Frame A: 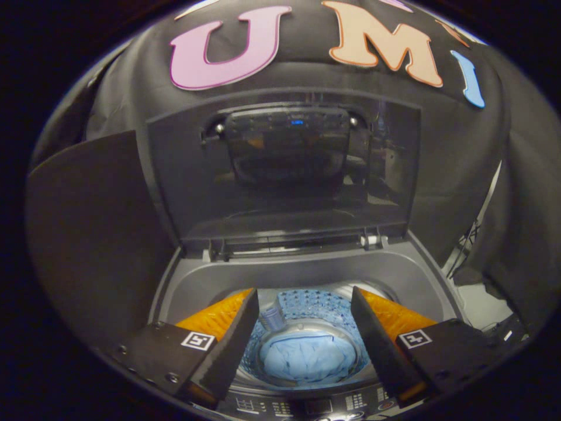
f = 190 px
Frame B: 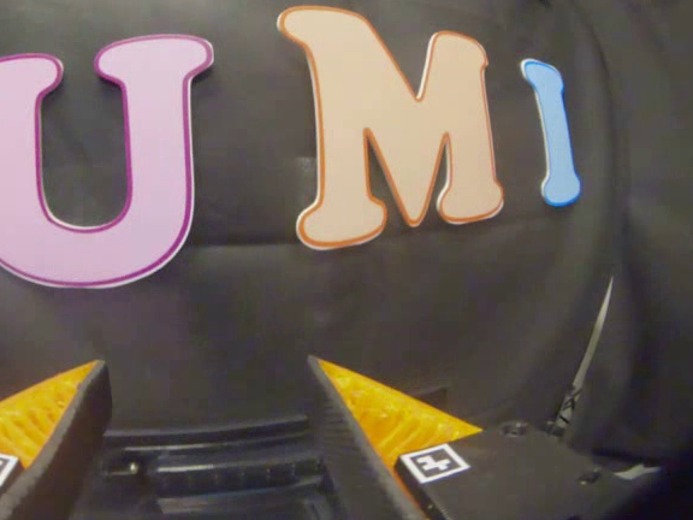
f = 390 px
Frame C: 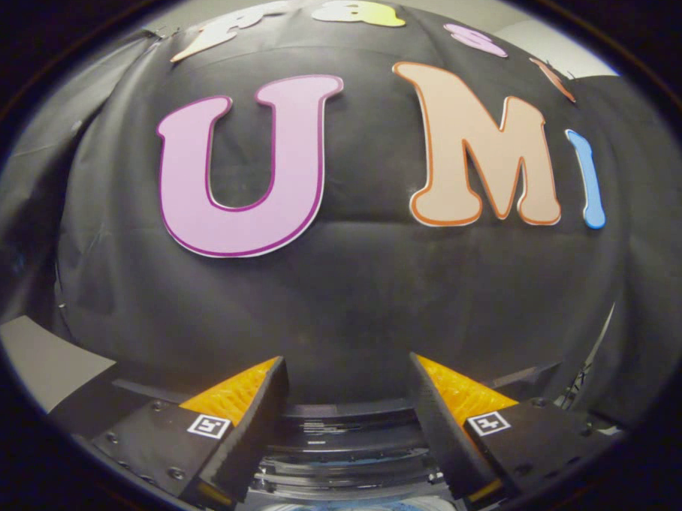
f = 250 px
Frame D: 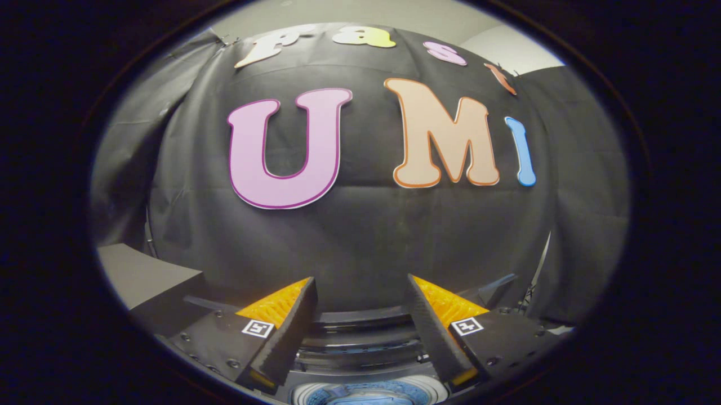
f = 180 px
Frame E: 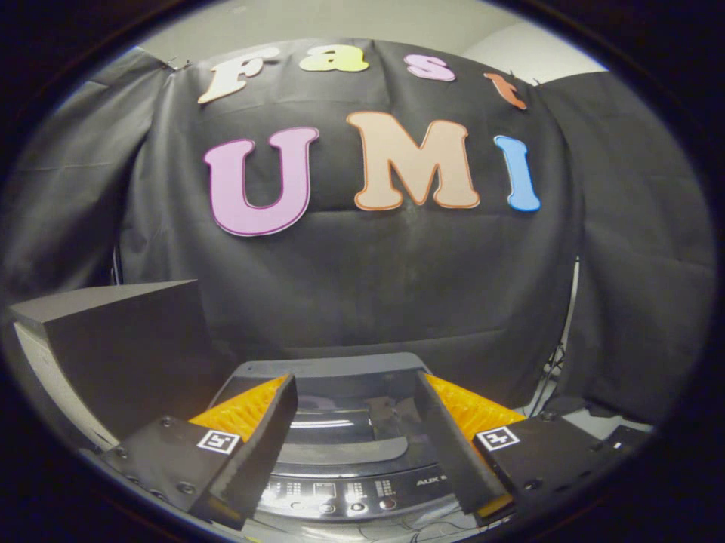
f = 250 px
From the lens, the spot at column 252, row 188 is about 21.5 inches away.
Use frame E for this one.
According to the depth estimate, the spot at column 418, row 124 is 21.7 inches from the camera.
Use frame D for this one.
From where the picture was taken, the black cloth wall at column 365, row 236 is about 15.3 inches away.
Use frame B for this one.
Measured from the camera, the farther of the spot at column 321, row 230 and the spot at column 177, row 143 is the spot at column 321, row 230.
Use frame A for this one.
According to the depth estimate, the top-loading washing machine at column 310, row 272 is 10.0 inches from the camera.
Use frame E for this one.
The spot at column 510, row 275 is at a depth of 25.6 inches.
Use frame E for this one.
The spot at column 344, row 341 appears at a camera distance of 24.7 inches.
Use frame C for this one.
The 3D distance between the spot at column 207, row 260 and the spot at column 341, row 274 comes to 7.8 inches.
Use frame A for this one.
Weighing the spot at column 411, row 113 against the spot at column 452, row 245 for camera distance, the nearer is the spot at column 411, row 113.
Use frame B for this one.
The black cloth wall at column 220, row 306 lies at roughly 16.6 inches from the camera.
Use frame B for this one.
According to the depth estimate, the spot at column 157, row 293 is 15.4 inches from the camera.
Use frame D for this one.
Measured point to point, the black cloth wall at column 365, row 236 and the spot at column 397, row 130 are 10.9 inches apart.
